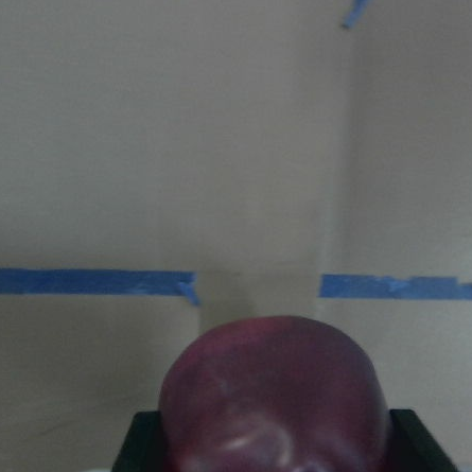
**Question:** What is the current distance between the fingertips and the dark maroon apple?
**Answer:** About 2 cm.

